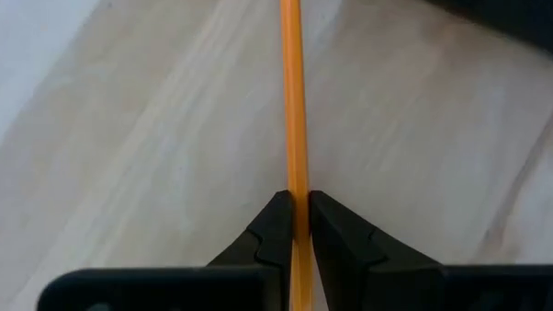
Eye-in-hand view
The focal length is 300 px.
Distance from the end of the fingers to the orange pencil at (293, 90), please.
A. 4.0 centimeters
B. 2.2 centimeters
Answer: A
